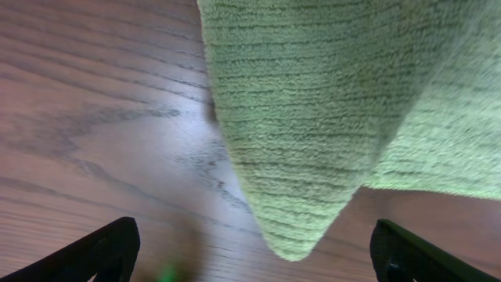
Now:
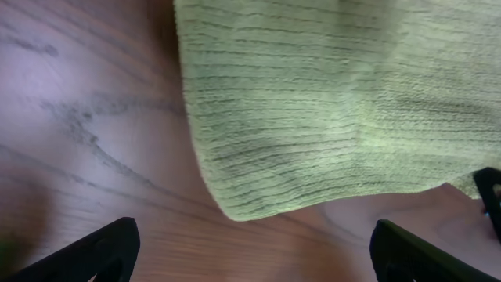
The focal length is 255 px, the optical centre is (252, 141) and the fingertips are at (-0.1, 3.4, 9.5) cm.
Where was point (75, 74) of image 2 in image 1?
[195, 128]
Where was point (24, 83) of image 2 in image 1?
[161, 145]
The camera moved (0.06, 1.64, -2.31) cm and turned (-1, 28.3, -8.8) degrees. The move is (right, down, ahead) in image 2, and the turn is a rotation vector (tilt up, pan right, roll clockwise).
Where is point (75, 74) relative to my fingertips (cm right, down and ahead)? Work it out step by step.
Same point in image 1: (195, 128)
Lens distortion: small
With the camera's turn undone = (195, 128) rotated by (1, -28.3, 8.8) degrees = (36, 96)
Disparity in x = 36 − 75 = -39 px
Pixels from centre = 36 − 252 = -216 px
Depth = (focal length × move right − pixels from centre × move ahead) / disparity = (255 × 0.06 − (-216) × (-2.31)) / (-39) = (15.3 − 498.96) / (-39) = -483.66 / (-39) = 12.4 cm
Right of the camera = (x − centre x) × depth / focal length = (75 − 252) × 12.4 / 255 = -8.6 cm
Down from the camera = (y − centre y) × depth / focal length = (74 − 141) × 12.4 / 255 = -3.3 cm
Offset = (right, down, depth) − fingertips = (-8.6, -3.3, 12.4) − (-0.1, 3.4, 9.5) = (-8.5, -6.7, 2.9) cm
If I closed now, would that point be between the fingertips? no
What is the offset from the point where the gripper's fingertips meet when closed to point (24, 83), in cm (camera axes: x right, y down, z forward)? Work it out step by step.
Same point in image 1: (161, 145)
Lens distortion: small
With the camera's turn undone = (161, 145) rotated by (1, -28.3, 8.8) degrees = (-29, 109)
Disparity in x = -29 − 24 = -53 px
Pixels from centre = -29 − 252 = -281 px
Depth = (focal length × move right − pixels from centre × move ahead) / disparity = (255 × 0.06 − (-281) × (-2.31)) / (-53) = (15.3 − 649.11) / (-53) = -633.81 / (-53) = 12.0 cm
Right of the camera ≈ -10.9 cm
Down from the camera ≈ -2.8 cm
Offset = (right, down, depth) − fingertips = (-10.9, -2.8, 12.0) − (-0.1, 3.4, 9.5) = (-10.8, -6.2, 2.5) cm
If I closed now, would that point be between the fingertips? no
